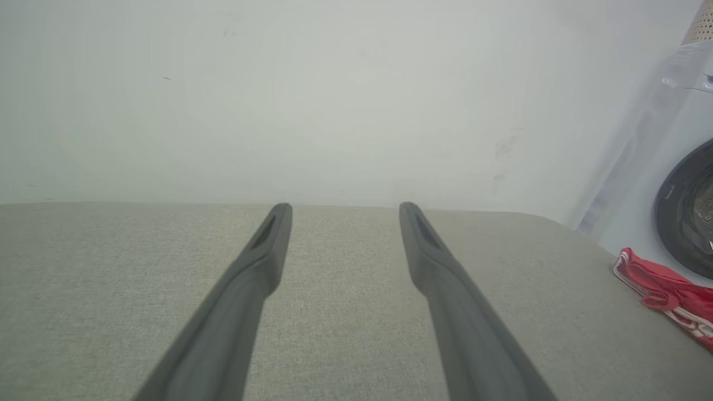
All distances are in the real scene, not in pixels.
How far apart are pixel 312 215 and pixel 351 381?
26.2 centimetres

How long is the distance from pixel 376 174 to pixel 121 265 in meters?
0.533

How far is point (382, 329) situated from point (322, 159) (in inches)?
17.57

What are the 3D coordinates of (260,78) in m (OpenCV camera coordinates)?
(-0.184, -0.219, 0.530)

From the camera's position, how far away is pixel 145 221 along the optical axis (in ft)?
1.163

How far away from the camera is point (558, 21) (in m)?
0.650

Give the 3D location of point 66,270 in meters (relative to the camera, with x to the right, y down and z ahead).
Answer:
(-0.286, 0.079, 0.255)

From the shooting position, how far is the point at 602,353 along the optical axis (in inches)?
10.83

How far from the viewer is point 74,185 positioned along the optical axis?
52.1cm

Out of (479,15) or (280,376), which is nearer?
(280,376)

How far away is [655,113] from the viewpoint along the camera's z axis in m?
0.839

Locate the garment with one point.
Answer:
(663,284)

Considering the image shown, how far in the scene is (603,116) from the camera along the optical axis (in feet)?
2.717

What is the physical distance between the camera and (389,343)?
0.248 m

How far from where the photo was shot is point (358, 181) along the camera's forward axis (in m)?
0.696

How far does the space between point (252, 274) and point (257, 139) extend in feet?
1.811

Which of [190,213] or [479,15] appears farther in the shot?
[479,15]

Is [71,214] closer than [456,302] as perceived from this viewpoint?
No
